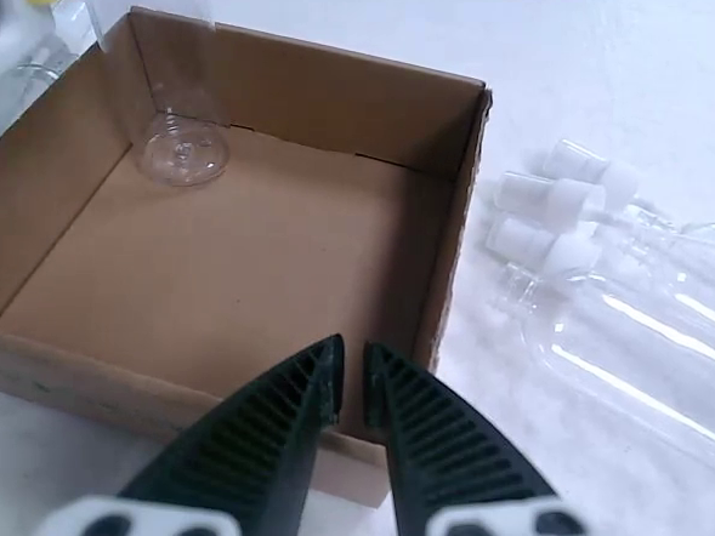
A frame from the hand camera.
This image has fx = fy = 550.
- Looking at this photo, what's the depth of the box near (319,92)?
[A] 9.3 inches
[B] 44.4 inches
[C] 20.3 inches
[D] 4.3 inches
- [A] 9.3 inches
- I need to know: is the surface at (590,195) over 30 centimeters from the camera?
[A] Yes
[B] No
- [B] No
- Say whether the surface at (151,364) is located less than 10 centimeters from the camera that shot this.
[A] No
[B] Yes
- [A] No
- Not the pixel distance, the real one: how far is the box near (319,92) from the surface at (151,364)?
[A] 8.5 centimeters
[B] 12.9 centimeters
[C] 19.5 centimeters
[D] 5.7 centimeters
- [B] 12.9 centimeters
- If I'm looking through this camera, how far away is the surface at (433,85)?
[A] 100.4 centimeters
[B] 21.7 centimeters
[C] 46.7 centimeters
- [B] 21.7 centimeters
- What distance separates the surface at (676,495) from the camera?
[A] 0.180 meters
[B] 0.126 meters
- [A] 0.180 meters
